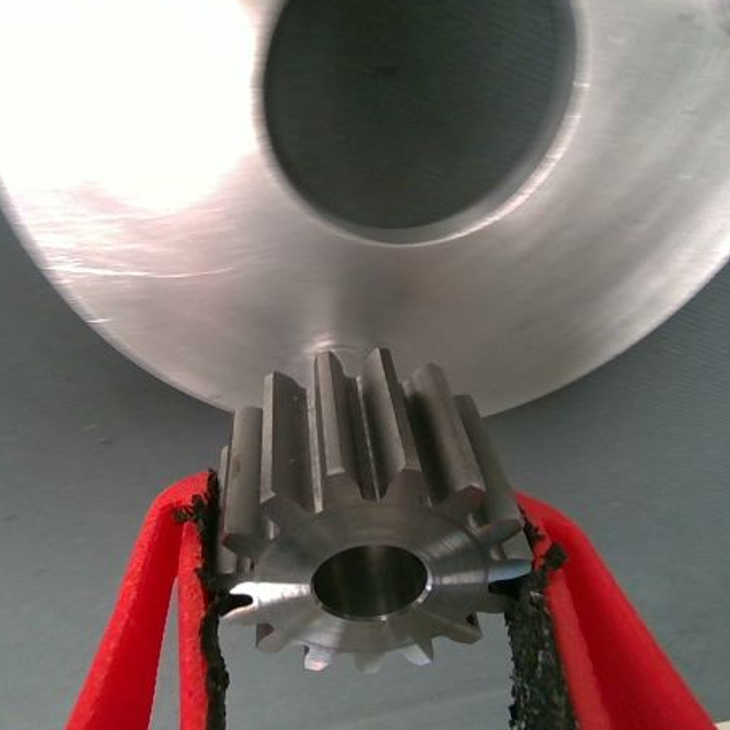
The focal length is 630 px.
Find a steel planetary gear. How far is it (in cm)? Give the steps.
Location: (373, 535)
Edges: (220, 531), (511, 488)
Apparent span = sqrt((511 - 220)^2 + (531 - 488)^2) = 294 px
Real span: about 3.6 cm
Depth = focal length * real span / apparent span = 630 * 3.6 / 294 = 7.7 cm
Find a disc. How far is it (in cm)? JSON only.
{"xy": [168, 205], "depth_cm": 10.5}
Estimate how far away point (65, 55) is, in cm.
9.1
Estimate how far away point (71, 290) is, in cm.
11.3
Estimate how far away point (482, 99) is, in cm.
10.4
